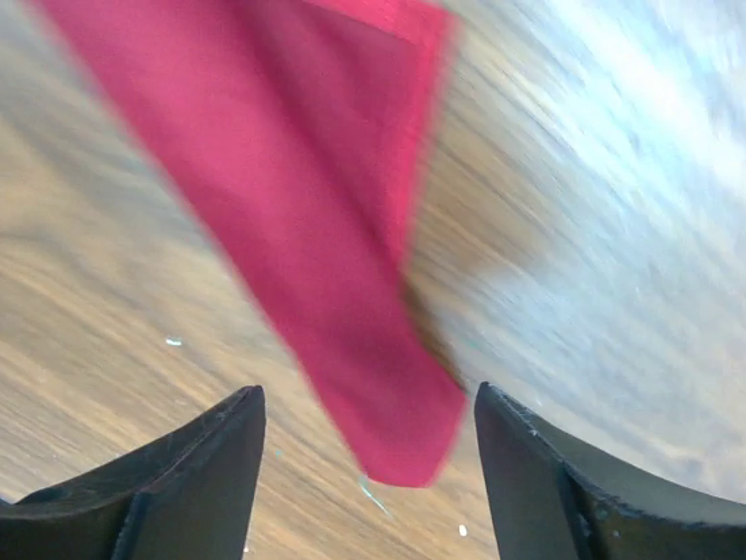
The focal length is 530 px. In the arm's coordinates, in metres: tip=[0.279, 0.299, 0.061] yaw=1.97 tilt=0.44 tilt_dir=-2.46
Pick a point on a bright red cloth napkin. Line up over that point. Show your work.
Bright red cloth napkin: pixel (283, 108)
Spot straight below the gripper: (386, 324)
Error right in the image ≈ -0.032 m
Error up in the image ≈ 0.072 m
Image right, in the arm's axes = (cos(yaw), sin(yaw)) = (cos(1.97), sin(1.97)) = (-0.389, 0.921)
Image up, in the arm's axes = (-sin(yaw), cos(yaw)) = (-0.921, -0.389)
Move = error right × image right + error up × image up = -0.032 × (-0.389, 0.921) + 0.072 × (-0.921, -0.389) = (-0.054, -0.057) m
Goal = tip + move = (0.279, 0.299) + (-0.054, -0.057) = (0.225, 0.242) m
Length of the move = √((-0.054)² + (-0.057)²) = 0.079 m
Already lined up (within 0.02 m)? 0.079 ≥ 0.02, so no
